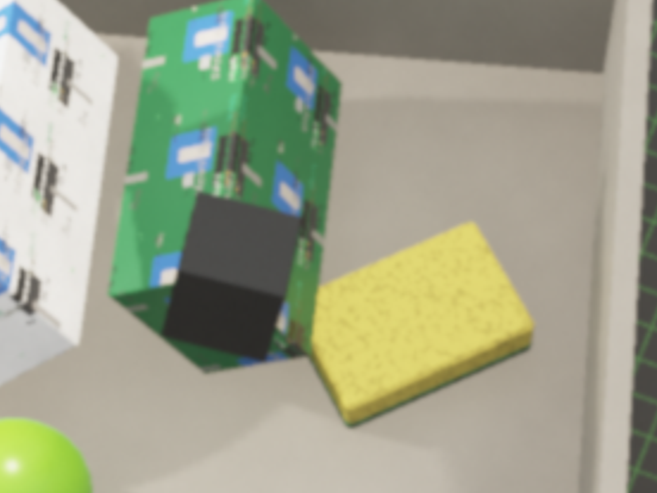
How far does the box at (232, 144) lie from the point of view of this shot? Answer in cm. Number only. 125
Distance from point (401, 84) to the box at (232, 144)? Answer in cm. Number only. 17
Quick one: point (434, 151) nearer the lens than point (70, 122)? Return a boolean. False
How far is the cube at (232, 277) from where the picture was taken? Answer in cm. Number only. 115
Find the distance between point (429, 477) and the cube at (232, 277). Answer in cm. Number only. 19
